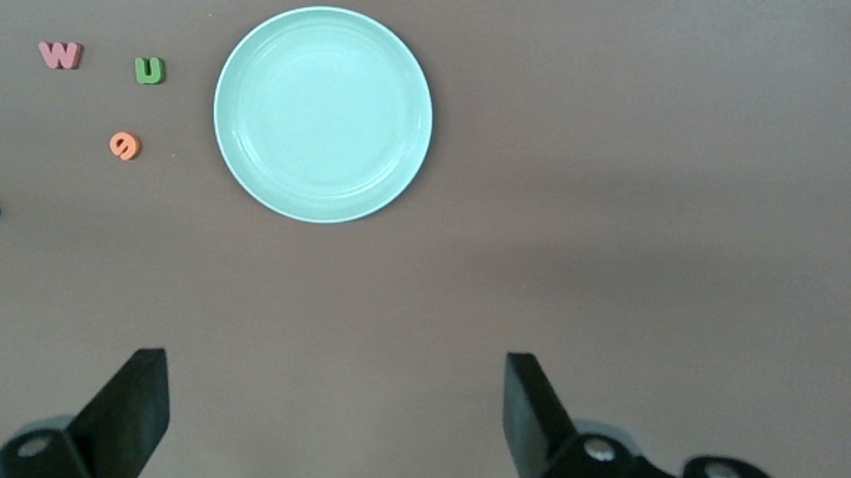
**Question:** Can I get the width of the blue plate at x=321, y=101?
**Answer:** 19.7 cm

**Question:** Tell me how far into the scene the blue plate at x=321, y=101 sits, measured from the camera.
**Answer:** 54.0 cm

